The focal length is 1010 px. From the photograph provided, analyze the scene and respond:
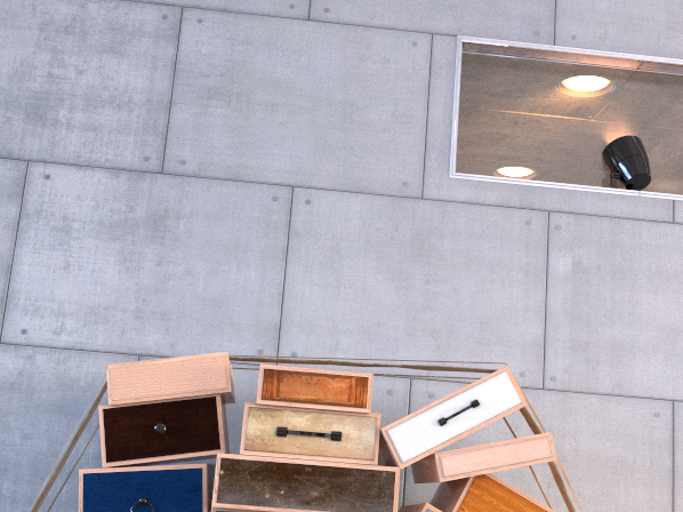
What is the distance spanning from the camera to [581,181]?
4.09 meters

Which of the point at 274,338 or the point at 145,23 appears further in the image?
the point at 145,23

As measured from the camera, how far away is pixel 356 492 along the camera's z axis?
9.45ft

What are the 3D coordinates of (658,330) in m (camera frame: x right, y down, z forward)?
(1.22, 0.29, 3.87)

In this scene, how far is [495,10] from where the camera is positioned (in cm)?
412

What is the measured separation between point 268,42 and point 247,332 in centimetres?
116

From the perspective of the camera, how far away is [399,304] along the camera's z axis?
12.5ft

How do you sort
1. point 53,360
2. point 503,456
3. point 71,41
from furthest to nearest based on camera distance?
point 71,41, point 53,360, point 503,456

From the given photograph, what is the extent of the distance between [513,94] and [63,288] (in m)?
1.95

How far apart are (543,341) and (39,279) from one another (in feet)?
6.21

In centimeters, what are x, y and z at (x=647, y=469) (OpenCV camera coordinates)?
(114, 79, 374)

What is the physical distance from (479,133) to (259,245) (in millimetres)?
1022

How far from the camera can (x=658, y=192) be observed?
411 centimetres

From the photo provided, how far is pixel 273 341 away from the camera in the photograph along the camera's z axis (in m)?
3.75

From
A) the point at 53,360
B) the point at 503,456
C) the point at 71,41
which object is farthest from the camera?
the point at 71,41

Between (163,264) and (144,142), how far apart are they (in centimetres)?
49

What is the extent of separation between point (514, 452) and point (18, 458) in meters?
1.77

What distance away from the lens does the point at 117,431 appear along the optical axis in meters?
2.97

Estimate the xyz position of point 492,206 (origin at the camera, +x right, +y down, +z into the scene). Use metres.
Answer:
(0.59, -0.19, 3.93)

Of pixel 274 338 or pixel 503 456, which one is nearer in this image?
pixel 503 456

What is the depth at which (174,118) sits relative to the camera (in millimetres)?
3912

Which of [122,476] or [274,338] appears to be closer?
[122,476]

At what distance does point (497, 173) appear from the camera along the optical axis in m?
4.08
